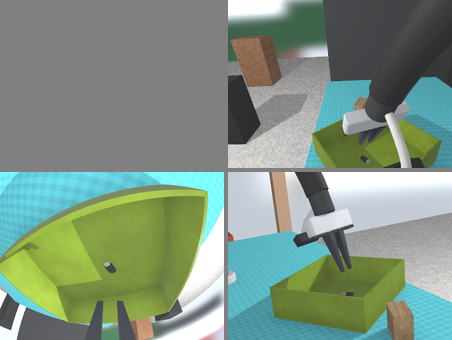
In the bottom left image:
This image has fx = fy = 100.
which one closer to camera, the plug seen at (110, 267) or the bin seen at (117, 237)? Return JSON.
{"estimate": "bin"}

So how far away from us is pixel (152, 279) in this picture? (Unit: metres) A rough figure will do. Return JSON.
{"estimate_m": 0.19}

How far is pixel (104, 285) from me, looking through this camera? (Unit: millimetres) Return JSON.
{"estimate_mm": 193}

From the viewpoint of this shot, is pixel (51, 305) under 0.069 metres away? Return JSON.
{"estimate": false}

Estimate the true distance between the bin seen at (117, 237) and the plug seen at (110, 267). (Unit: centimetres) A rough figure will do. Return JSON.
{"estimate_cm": 5}

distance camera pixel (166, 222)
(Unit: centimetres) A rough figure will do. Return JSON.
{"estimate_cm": 11}

